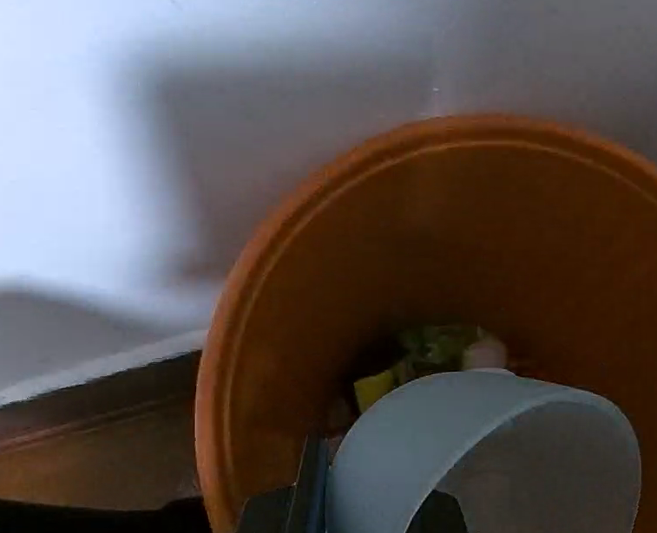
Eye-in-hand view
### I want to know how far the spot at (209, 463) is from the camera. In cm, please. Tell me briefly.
The camera sees the spot at (209, 463) at a depth of 15.2 cm.

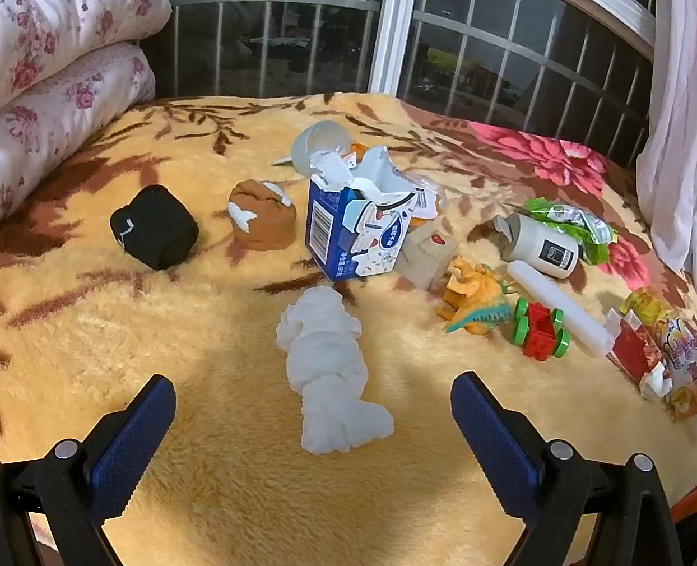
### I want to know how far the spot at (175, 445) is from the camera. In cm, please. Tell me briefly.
The camera sees the spot at (175, 445) at a depth of 12.1 cm.

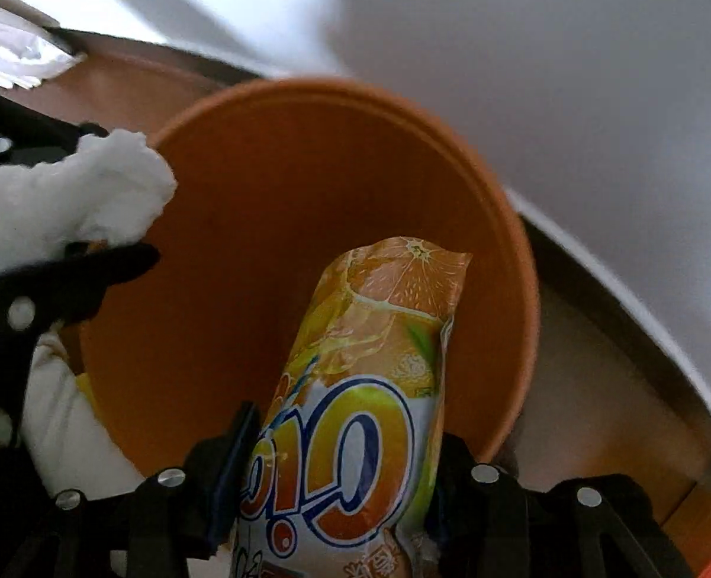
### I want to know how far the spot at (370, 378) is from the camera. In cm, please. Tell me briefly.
The camera sees the spot at (370, 378) at a depth of 8.4 cm.

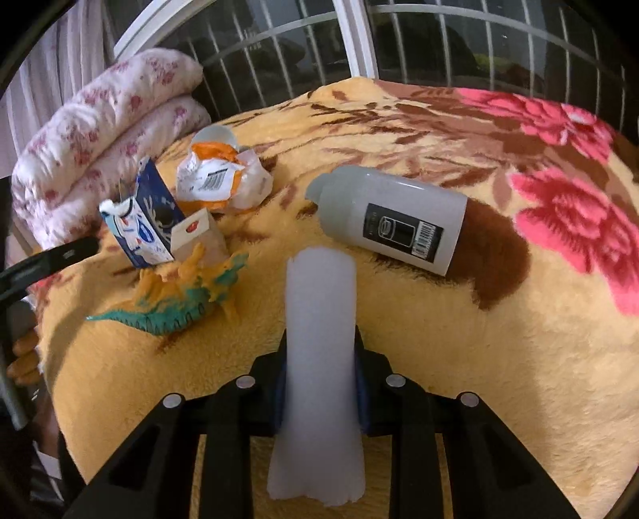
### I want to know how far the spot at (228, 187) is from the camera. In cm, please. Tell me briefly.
The camera sees the spot at (228, 187) at a depth of 17.7 cm.

